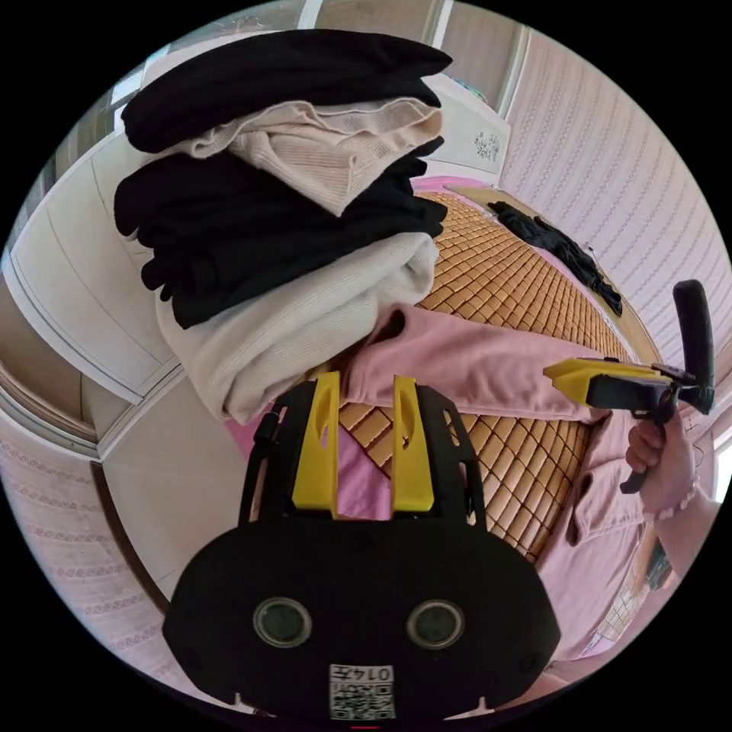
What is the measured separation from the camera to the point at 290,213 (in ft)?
0.447

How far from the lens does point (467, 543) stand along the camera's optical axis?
0.044 m

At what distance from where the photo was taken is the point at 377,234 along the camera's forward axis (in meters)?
0.183

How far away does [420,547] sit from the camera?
4.4cm

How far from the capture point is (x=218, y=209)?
104mm

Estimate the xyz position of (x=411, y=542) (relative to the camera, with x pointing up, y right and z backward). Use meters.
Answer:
(-0.044, 0.011, -0.045)

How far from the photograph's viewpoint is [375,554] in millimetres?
42

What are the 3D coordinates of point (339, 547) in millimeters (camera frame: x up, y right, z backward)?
(-44, -8, -44)

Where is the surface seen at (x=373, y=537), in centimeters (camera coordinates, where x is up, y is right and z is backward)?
(-4.3, 0.1, -4.6)

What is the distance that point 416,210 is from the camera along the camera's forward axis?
21.1 centimetres

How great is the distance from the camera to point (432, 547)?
0.043 meters

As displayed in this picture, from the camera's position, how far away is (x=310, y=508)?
0.059 meters
